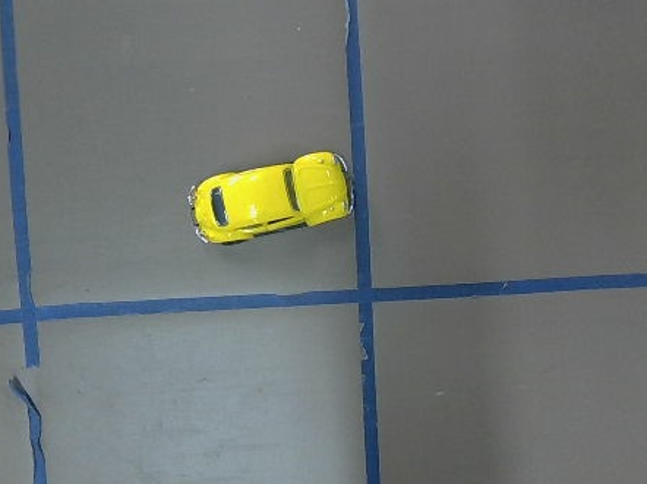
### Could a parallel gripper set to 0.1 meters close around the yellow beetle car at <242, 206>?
Yes.

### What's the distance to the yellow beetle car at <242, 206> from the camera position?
45.4 centimeters.

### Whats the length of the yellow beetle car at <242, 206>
11.3 centimeters.

